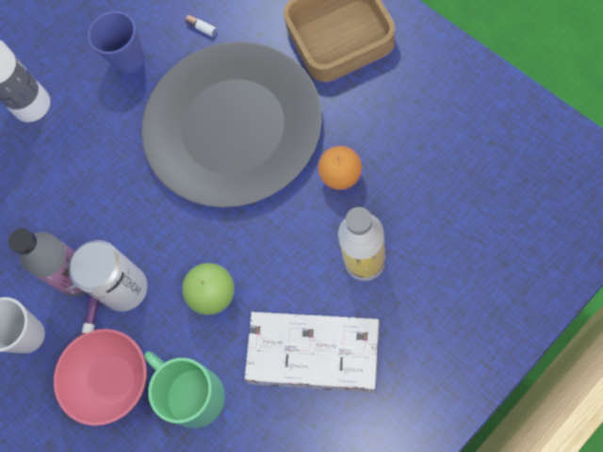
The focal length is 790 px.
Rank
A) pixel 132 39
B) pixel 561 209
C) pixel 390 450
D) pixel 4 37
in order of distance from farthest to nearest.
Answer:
pixel 4 37, pixel 132 39, pixel 561 209, pixel 390 450

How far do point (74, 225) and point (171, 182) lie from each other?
0.510ft

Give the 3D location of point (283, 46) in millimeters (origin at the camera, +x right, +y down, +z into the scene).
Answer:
(-28, -271, 1187)

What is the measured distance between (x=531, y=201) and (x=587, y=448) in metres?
0.801

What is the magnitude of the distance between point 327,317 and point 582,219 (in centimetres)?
36.6

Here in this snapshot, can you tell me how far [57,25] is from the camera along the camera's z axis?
4.094 ft

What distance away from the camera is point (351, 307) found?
3.428 ft

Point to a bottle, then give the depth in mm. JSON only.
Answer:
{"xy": [45, 259], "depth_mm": 970}

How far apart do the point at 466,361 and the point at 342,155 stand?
31.4cm

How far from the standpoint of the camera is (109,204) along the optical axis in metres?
1.136

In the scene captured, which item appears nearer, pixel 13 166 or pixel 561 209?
pixel 561 209

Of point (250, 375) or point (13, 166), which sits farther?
point (13, 166)

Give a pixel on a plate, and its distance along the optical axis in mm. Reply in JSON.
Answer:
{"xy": [231, 124], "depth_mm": 1150}

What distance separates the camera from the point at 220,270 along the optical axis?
1.029 m

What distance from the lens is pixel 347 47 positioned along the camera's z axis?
1.170 meters

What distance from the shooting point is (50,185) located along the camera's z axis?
115.7 cm

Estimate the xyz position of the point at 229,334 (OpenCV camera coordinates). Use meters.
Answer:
(-0.096, 0.146, 1.053)

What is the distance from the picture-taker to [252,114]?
1.151m

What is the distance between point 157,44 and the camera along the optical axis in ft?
3.984
